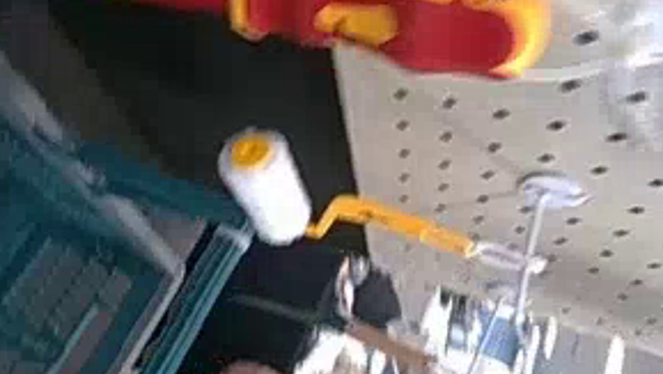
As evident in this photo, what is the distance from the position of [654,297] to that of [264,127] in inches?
12.79

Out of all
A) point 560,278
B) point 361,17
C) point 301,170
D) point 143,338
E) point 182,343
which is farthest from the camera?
point 301,170

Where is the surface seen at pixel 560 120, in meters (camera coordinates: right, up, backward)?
(0.119, 0.035, -0.263)

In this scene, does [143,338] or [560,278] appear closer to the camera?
[143,338]

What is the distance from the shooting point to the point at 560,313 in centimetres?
44.7

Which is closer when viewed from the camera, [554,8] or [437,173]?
[554,8]

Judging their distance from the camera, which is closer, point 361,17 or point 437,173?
point 361,17

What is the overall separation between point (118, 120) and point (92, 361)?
0.248m

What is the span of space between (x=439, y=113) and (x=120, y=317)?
10.89 inches

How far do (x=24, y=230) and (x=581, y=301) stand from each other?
0.468 meters

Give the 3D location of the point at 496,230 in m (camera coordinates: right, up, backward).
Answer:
(0.123, -0.033, -0.375)

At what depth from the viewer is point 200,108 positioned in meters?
0.439

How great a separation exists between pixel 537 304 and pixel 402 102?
0.845 ft

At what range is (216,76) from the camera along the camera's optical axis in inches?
15.18

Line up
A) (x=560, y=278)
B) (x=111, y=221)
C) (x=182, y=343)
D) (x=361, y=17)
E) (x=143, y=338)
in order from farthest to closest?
(x=560, y=278) → (x=143, y=338) → (x=111, y=221) → (x=182, y=343) → (x=361, y=17)

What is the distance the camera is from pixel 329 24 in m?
0.159

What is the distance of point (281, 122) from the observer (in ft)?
1.333

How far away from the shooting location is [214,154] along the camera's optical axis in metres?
0.506

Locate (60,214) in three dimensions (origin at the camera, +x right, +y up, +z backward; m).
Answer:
(-0.213, -0.022, -0.384)

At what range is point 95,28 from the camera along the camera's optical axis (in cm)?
39.1

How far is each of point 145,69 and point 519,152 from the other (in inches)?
11.92

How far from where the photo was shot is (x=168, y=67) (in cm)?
40.1

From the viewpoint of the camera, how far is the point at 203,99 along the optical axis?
1.387ft
